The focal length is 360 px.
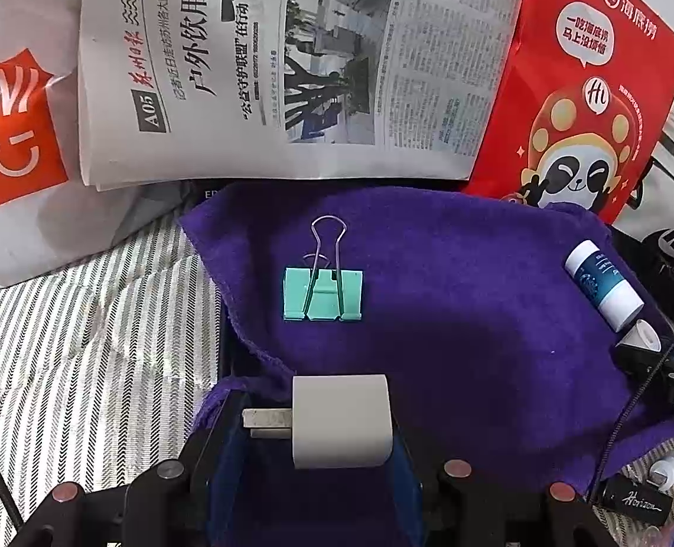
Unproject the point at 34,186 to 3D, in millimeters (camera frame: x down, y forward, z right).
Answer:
(-48, 130, -147)

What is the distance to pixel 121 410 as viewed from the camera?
0.141 metres

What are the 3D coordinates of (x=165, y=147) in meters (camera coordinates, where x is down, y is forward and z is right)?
(-0.048, 0.119, -0.063)

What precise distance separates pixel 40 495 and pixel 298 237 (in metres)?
0.205

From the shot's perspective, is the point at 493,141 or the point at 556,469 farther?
the point at 493,141

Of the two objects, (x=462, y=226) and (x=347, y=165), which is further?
(x=462, y=226)

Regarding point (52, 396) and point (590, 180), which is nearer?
point (52, 396)

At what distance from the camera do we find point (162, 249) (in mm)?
223

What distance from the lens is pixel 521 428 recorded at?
163 mm

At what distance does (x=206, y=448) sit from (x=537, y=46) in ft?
0.984

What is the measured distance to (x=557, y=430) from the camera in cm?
16.4

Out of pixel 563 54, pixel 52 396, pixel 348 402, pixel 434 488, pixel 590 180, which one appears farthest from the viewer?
pixel 590 180

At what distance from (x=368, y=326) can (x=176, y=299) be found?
0.111 m

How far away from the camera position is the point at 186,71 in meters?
0.137

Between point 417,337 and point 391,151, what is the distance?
118 mm

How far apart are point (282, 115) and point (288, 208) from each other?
2.34 inches

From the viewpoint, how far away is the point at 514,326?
21.6cm

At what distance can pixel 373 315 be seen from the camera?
20.2 cm

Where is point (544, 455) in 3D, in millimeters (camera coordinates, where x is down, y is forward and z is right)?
(92, 152, 112)

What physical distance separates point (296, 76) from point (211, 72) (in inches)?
1.96

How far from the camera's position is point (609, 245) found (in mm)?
268

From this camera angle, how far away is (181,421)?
0.477 feet

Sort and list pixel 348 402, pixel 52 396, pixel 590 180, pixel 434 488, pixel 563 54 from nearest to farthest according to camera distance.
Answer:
pixel 434 488 < pixel 348 402 < pixel 52 396 < pixel 563 54 < pixel 590 180
